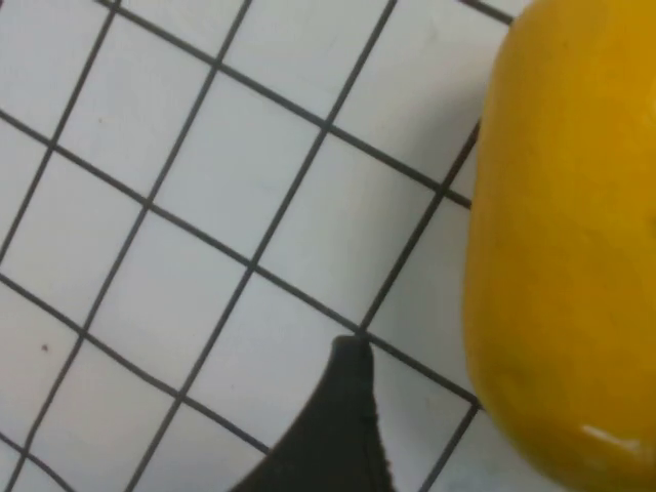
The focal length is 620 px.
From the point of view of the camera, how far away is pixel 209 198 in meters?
0.189

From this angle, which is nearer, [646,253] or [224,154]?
[646,253]

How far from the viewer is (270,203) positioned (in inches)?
7.27

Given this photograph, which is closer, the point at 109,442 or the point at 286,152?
the point at 286,152

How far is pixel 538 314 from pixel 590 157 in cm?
2.9

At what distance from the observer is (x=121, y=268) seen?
19.9 cm

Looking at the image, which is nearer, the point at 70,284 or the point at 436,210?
the point at 436,210

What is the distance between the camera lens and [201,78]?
18.7cm

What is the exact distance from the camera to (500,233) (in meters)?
0.116

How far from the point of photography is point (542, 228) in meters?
0.111

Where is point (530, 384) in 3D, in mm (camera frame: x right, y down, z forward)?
(38, 24, 115)

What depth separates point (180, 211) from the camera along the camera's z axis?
7.57 inches

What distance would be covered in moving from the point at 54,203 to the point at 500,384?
0.153 meters

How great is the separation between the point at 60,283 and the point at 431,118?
5.10 inches

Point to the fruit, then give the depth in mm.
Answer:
(565, 256), 110 mm

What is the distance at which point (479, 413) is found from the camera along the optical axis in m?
0.173

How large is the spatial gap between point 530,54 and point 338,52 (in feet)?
0.242

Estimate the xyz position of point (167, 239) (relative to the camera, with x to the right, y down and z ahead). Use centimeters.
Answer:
(-4.9, -0.5, 19.4)
